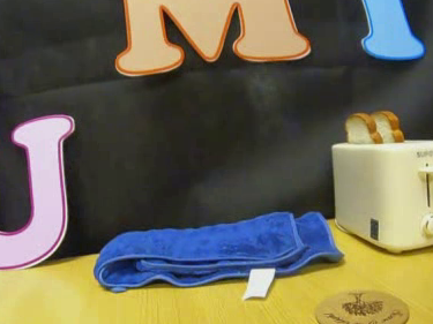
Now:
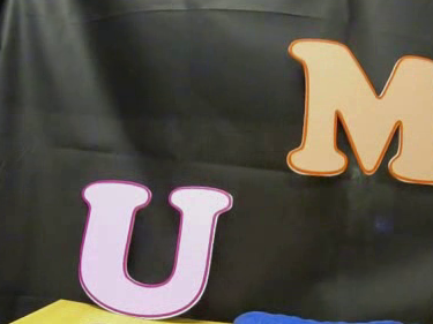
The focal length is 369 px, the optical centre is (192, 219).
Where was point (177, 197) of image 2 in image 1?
[19, 135]
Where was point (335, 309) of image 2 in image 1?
[216, 212]
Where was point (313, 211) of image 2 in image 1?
[162, 112]
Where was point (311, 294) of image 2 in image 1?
[188, 202]
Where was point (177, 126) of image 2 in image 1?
[1, 66]
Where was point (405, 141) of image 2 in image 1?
[247, 21]
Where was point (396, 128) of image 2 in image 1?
[234, 10]
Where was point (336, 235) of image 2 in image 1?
[192, 136]
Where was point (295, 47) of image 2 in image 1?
out of view
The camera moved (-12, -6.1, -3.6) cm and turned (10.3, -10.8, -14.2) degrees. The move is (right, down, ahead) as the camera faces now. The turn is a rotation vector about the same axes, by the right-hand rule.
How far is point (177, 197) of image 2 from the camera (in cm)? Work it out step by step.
Same point in image 1: (19, 135)
Lens distortion: too large to triangulate
Estimated depth ≈ 65.1 cm
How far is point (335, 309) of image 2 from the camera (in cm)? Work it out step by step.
Same point in image 1: (216, 212)
Lens distortion: too large to triangulate
Estimated depth ≈ 62.0 cm
